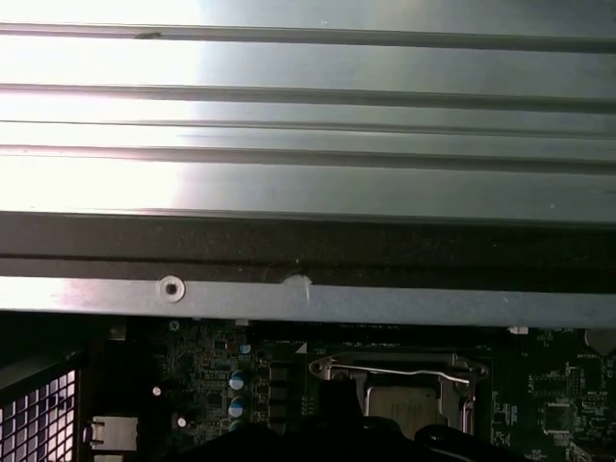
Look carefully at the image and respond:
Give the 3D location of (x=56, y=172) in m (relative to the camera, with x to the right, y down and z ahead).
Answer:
(-0.166, -0.042, 0.251)

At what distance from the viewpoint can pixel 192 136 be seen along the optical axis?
250 millimetres

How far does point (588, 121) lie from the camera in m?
0.245

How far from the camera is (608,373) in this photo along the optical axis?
8.56 inches

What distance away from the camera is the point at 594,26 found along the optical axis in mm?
245

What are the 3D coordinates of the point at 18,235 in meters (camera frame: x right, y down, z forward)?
(-0.053, 0.000, 0.070)

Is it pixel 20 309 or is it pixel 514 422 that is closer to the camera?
pixel 20 309

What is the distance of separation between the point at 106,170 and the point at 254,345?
0.151 m

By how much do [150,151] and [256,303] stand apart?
0.214 m

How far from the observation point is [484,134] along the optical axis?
0.248 meters

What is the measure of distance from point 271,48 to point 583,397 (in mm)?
284

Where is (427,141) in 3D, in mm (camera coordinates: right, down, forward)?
(79, -62, 249)

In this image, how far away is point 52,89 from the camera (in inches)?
9.83

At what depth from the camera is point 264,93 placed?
0.814ft

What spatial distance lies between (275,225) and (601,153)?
0.883ft

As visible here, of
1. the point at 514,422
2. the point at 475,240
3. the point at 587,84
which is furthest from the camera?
the point at 587,84

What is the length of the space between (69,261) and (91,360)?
0.148 metres

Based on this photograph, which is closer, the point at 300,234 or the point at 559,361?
the point at 300,234

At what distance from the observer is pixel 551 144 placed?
0.805ft

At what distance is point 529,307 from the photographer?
0.229ft

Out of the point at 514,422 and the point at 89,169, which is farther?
the point at 89,169

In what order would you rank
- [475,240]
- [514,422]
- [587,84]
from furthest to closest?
[587,84] → [514,422] → [475,240]

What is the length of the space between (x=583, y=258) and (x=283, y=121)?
207 mm
